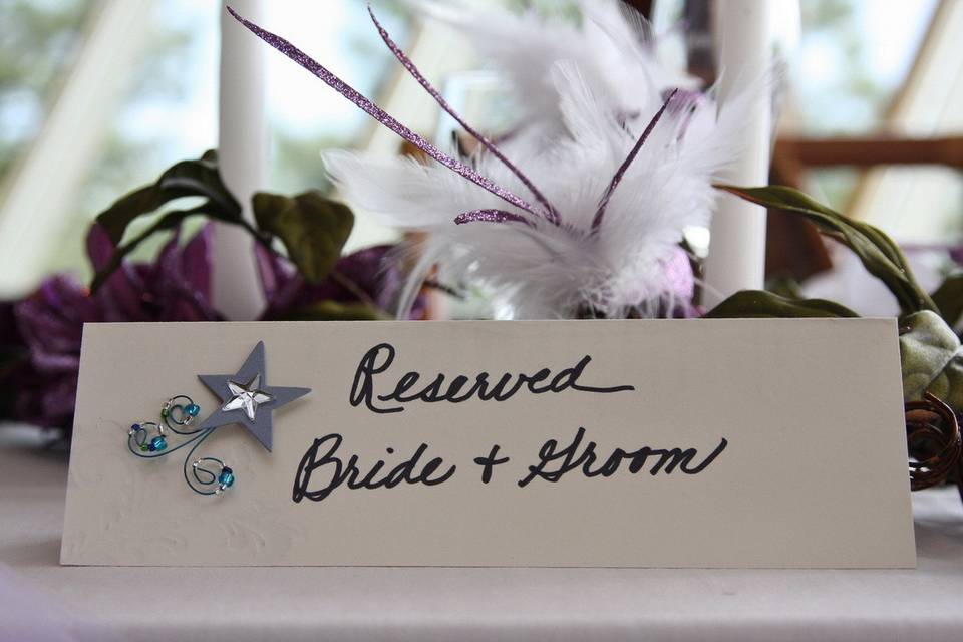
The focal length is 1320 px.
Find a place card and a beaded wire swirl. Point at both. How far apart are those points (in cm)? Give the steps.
Place card: at (495, 445), depth ~ 35.1 cm
Beaded wire swirl: at (196, 436), depth ~ 35.4 cm
Difference across the image ~ 8.0 cm
Depth difference = 35.4 - 35.1 = 0.3 cm
Straight-line distance = sqrt(difference across the image**2 + depth difference**2) = sqrt(8.0**2 + 0.3**2) = 8.0 cm
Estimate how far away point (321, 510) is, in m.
0.350
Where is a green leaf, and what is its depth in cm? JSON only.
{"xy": [852, 237], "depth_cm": 39.1}
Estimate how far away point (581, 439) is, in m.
0.350
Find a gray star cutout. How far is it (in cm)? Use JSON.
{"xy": [248, 397], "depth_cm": 35.3}
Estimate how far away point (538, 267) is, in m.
0.392
